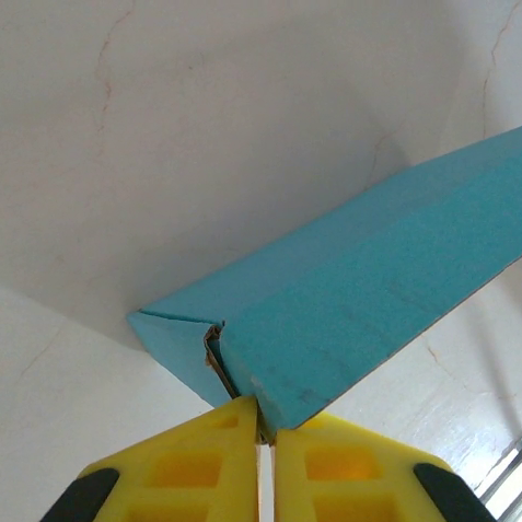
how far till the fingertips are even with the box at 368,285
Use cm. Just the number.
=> 1.6
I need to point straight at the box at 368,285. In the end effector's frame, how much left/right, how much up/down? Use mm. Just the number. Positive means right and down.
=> (23, -25)
